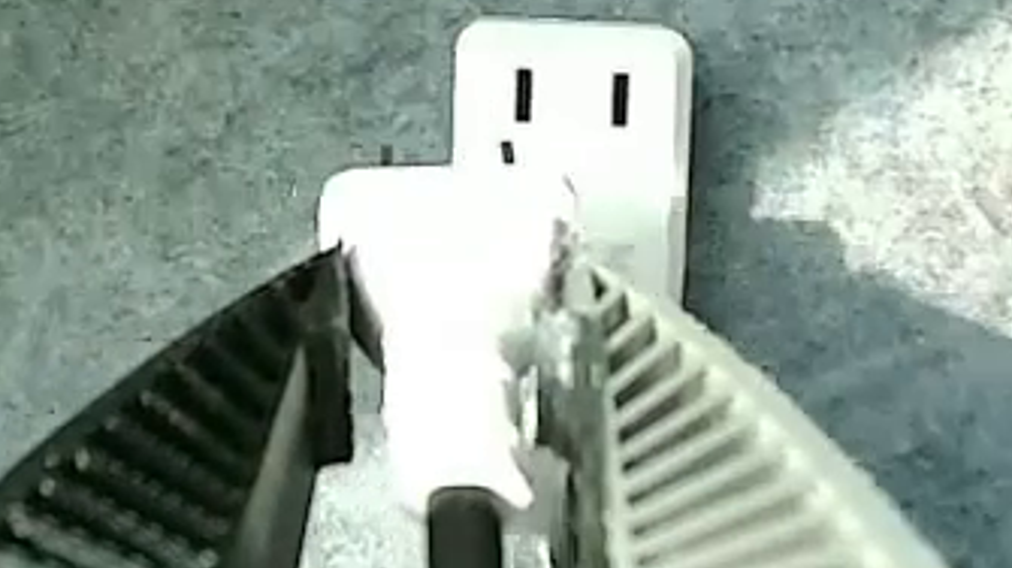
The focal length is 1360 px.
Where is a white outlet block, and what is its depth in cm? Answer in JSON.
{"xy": [578, 101], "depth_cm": 17.0}
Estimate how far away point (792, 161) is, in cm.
18.8
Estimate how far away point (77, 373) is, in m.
0.199
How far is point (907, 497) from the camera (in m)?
0.188
